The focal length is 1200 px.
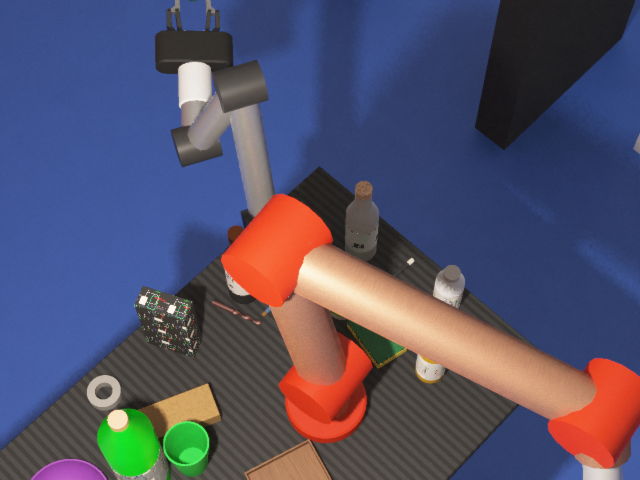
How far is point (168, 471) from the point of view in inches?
80.89

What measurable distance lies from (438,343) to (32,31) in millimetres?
2312

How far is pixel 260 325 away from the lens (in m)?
2.214

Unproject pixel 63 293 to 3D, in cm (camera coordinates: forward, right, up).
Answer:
(322.0, -68.8, -14.4)

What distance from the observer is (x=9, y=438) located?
3039 mm

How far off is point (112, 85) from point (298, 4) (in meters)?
0.617

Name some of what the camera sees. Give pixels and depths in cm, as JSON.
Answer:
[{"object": "bottle", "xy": [132, 447], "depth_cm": 184.7}]

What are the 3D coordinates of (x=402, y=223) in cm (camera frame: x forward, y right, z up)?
(330.9, 22.7, 4.5)

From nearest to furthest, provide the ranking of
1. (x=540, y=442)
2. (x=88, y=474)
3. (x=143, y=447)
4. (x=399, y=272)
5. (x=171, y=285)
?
(x=143, y=447)
(x=88, y=474)
(x=399, y=272)
(x=540, y=442)
(x=171, y=285)

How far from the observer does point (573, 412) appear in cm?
172.1

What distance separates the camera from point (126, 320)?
125.32 inches

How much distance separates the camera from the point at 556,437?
178.2 centimetres

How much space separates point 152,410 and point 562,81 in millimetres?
1787

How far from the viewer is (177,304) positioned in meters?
2.044

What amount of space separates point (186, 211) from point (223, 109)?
1.407 m

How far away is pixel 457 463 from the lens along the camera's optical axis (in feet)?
6.869

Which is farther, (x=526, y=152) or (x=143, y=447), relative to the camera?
(x=526, y=152)

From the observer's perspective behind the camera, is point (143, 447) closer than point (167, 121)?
Yes
